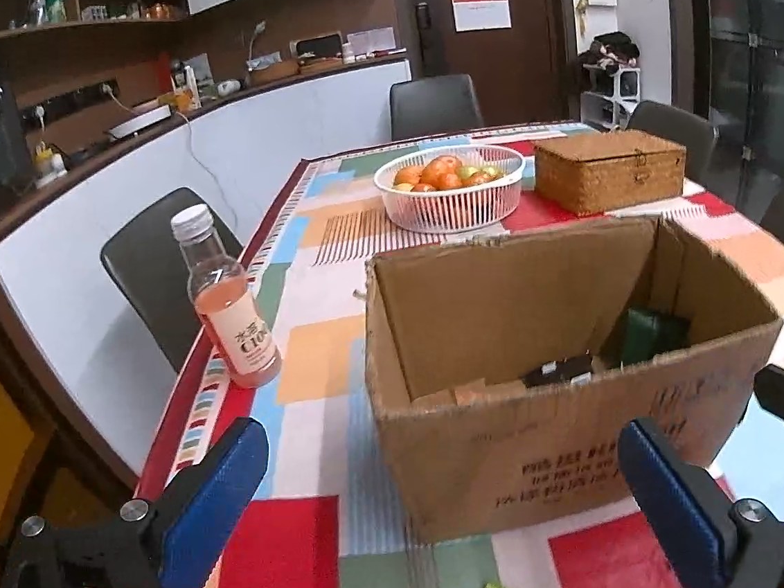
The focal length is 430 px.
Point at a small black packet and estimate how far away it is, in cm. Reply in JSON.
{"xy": [562, 371], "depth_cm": 35.8}
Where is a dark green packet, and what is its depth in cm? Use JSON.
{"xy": [652, 335], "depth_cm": 29.8}
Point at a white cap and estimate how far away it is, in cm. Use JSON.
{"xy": [192, 224], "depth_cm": 32.9}
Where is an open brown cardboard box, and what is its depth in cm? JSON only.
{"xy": [551, 453], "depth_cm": 20.6}
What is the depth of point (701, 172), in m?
0.742
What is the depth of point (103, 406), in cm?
75.6
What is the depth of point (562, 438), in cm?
19.9
